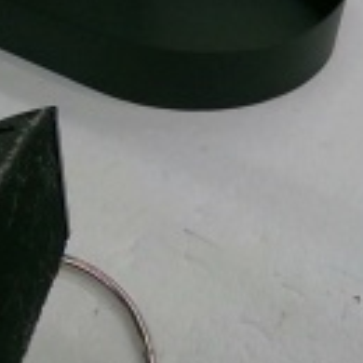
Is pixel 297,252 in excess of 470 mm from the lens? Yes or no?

No

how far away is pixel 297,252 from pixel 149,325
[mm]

57 mm

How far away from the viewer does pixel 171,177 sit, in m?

0.228 m

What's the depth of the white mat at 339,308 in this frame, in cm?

19.1 cm

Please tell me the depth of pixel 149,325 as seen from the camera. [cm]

18.5 cm

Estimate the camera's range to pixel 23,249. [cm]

9.3 cm

